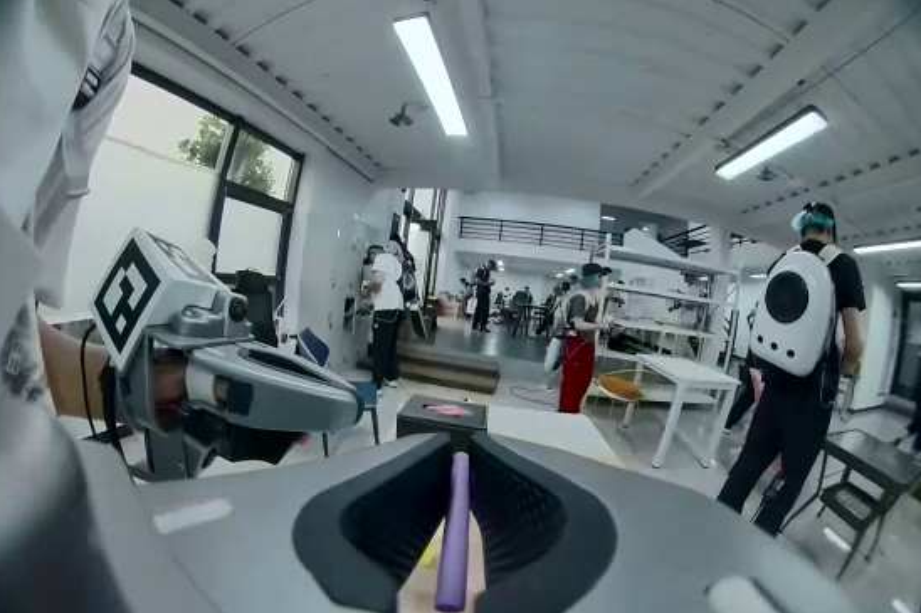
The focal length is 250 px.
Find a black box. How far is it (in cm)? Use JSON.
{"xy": [424, 415], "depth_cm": 55.4}
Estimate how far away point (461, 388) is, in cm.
302.3
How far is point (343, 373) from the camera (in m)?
2.956
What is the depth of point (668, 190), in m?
2.497
